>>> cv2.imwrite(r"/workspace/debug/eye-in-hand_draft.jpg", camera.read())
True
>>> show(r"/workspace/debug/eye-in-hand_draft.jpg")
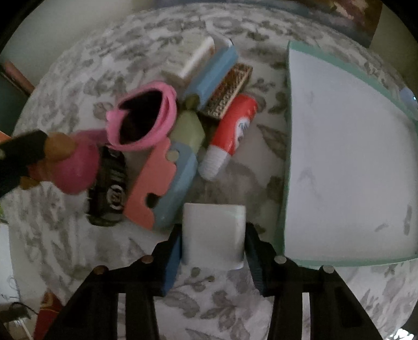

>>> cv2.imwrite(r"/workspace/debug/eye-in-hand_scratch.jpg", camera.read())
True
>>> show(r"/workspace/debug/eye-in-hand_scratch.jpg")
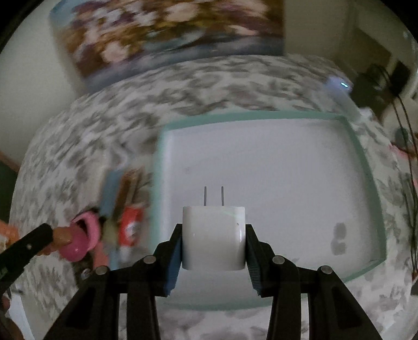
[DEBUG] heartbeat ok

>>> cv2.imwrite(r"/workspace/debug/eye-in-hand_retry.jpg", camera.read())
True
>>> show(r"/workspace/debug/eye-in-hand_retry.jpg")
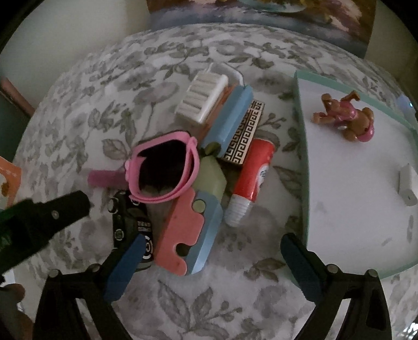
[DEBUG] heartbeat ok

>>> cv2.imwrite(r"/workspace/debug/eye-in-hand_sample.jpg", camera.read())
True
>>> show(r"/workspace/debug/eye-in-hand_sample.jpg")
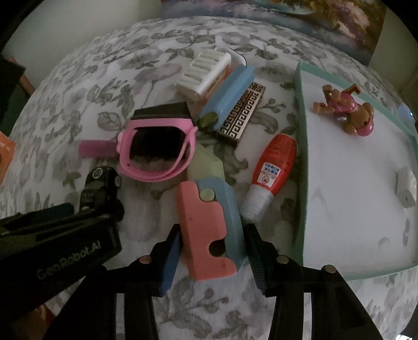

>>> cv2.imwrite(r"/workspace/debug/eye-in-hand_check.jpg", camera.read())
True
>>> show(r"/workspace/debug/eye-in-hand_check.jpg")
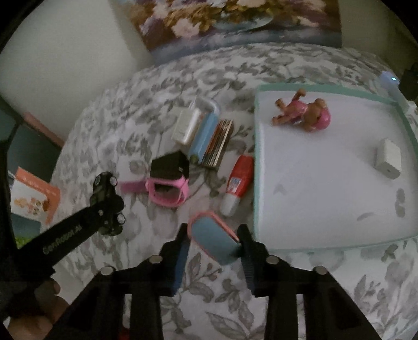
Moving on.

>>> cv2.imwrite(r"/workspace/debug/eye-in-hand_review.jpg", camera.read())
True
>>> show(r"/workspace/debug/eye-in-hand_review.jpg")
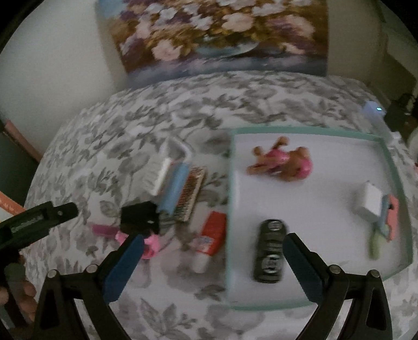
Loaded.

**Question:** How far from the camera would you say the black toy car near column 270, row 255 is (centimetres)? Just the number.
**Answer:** 14.0

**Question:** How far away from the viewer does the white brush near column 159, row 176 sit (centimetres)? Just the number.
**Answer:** 19.8

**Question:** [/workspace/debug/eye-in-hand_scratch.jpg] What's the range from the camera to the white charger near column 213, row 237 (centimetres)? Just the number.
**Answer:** 9.3

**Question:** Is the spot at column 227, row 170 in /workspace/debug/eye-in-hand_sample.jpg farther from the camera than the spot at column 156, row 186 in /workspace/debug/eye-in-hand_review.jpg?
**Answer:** nope

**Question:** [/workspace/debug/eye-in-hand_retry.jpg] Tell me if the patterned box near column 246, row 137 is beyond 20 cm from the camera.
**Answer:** nope

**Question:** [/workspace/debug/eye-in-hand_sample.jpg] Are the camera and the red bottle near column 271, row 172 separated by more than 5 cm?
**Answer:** yep

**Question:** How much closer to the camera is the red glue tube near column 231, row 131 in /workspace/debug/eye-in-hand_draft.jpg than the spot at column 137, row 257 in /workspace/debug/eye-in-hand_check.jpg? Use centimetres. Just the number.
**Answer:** 8.7

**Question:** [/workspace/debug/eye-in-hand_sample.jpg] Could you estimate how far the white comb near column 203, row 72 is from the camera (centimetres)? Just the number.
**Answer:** 12.5

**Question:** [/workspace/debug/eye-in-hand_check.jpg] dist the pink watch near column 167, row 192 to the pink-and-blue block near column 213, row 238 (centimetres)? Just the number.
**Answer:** 14.9

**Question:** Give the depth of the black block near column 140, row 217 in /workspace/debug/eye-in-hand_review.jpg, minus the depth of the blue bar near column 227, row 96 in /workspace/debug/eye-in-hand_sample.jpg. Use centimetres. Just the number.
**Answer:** 7.2

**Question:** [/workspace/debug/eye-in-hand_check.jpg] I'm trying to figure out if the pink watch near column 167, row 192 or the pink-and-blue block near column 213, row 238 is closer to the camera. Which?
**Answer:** pink-and-blue block

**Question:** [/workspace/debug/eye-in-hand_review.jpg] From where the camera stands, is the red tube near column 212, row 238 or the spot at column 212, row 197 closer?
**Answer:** red tube near column 212, row 238

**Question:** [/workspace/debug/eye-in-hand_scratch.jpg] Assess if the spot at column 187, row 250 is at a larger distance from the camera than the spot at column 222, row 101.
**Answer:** nope

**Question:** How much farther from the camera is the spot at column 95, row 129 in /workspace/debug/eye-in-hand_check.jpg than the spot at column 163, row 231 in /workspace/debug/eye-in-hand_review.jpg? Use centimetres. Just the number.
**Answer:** 23.1

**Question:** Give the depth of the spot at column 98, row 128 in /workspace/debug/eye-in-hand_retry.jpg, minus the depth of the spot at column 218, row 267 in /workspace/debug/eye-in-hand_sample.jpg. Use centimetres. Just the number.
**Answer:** 11.0

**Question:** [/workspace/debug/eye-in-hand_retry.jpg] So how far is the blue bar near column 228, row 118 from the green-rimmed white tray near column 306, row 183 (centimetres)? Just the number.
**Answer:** 8.2

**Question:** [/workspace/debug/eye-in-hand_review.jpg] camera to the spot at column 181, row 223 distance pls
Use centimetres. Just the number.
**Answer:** 20.7

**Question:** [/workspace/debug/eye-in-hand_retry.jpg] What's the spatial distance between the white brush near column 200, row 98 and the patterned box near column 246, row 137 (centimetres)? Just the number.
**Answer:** 5.3

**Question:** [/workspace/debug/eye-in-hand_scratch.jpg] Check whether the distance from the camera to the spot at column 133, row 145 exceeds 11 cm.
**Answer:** yep

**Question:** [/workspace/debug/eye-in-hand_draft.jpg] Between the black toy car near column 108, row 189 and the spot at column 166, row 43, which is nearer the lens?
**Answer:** black toy car near column 108, row 189

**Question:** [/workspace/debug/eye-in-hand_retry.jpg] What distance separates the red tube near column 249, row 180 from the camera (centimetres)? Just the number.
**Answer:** 12.5

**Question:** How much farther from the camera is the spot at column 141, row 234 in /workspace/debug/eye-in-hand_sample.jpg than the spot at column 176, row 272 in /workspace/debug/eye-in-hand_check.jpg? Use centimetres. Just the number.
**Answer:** 5.2

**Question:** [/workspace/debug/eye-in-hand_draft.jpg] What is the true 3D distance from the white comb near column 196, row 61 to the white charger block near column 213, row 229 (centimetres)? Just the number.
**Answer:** 13.1

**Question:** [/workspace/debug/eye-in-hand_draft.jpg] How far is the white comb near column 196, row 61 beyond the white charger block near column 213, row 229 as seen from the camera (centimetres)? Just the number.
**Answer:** 2.5

